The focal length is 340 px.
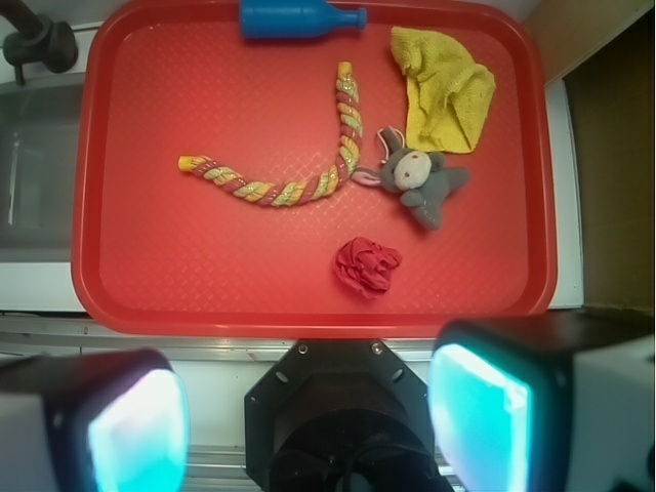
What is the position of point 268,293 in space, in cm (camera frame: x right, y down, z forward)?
(-3.7, 3.6, 28.6)

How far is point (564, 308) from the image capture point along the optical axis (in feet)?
0.964

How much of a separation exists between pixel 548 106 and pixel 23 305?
1.708ft

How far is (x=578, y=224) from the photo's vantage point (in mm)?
297

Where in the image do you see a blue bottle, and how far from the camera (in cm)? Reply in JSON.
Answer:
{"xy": [296, 17], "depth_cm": 27.4}

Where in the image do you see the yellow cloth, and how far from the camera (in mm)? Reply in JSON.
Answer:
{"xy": [444, 94], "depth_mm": 257}

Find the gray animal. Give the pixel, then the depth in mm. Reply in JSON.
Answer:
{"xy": [420, 179], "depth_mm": 255}

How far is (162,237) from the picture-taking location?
0.287 metres

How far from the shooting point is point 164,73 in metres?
0.295

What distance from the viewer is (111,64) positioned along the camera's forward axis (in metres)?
0.293

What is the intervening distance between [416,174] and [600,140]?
182 millimetres

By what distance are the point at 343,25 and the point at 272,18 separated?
62mm

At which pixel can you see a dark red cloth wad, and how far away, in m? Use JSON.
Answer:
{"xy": [367, 264], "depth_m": 0.247}

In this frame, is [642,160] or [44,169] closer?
[642,160]

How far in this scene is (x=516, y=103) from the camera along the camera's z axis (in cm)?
29.9

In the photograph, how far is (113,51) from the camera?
29.3cm

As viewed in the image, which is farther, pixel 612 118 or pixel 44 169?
pixel 44 169

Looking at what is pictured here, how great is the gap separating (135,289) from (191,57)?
212 mm

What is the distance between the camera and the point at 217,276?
0.286 metres

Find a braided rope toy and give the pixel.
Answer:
[294, 193]

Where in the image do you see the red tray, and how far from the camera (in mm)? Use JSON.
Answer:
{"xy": [205, 278], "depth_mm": 286}

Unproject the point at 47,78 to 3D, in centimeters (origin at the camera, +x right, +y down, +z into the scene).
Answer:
(-25.5, -16.7, 30.0)
